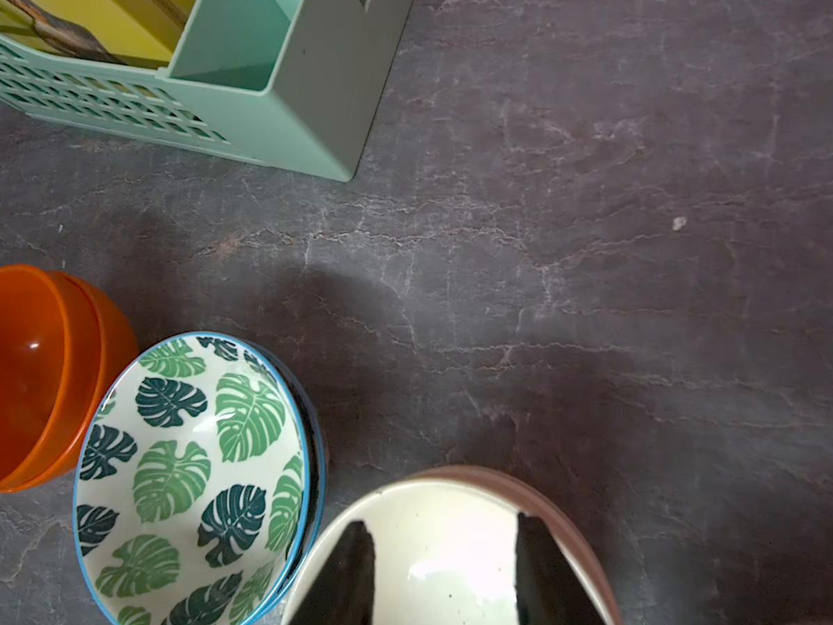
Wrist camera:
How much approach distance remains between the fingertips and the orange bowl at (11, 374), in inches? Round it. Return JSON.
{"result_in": 6}
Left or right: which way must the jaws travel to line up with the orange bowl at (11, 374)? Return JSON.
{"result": "left"}
